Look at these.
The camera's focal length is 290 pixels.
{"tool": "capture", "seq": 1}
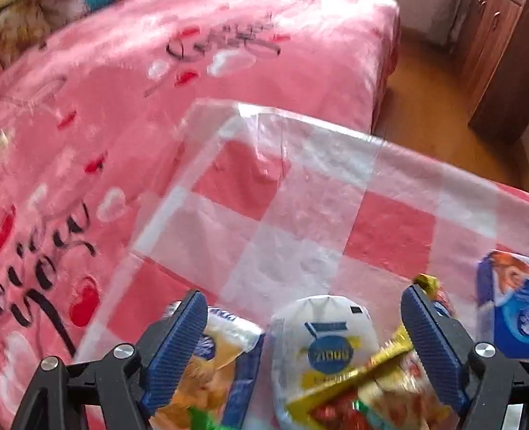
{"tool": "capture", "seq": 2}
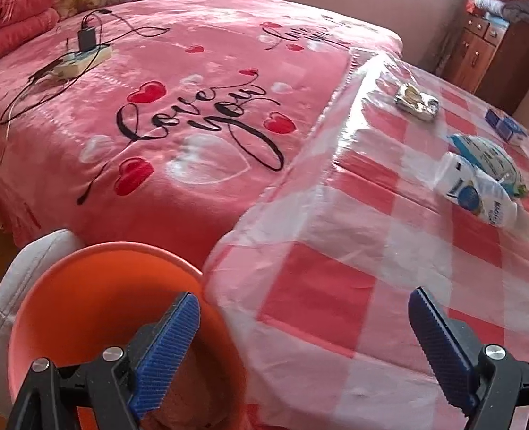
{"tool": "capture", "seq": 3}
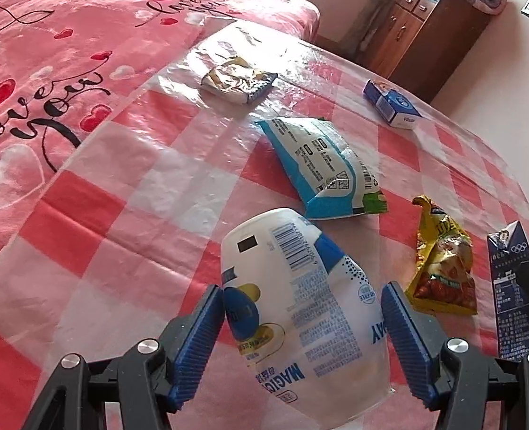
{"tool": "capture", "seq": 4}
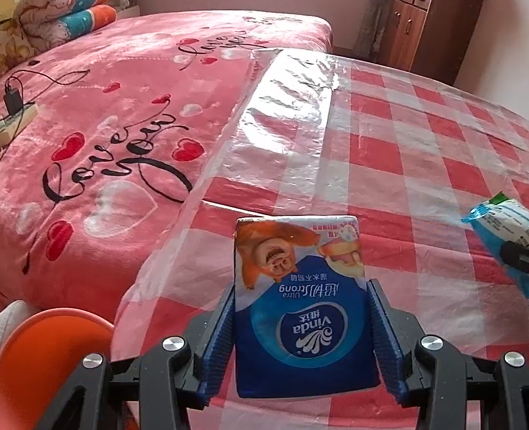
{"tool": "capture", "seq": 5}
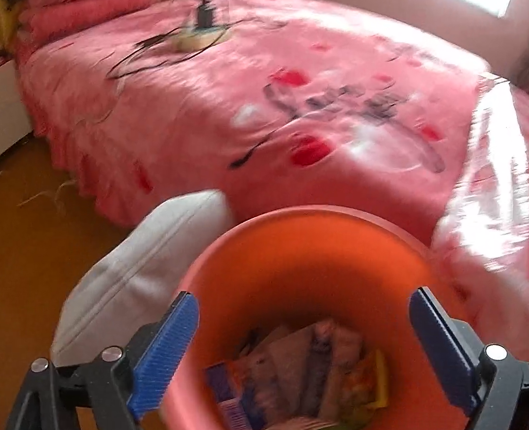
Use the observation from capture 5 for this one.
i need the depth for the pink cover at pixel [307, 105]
16.1 inches
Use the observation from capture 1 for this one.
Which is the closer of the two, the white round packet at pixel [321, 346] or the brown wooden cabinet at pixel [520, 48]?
the white round packet
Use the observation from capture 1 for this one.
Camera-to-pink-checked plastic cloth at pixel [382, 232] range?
7.1 inches
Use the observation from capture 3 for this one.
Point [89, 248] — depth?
5.6 inches
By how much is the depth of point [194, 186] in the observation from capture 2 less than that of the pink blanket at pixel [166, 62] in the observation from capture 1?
8.8 inches
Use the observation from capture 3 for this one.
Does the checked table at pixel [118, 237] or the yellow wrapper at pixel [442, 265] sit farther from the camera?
the yellow wrapper
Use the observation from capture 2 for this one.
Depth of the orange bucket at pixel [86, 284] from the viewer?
9.1 inches
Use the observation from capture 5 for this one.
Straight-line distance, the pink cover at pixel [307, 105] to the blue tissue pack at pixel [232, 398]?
15.3 inches
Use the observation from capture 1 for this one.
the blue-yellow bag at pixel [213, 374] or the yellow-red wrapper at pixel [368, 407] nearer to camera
the yellow-red wrapper
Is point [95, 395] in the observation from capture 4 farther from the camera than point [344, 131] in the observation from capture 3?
no
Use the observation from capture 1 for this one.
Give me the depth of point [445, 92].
50.4 inches
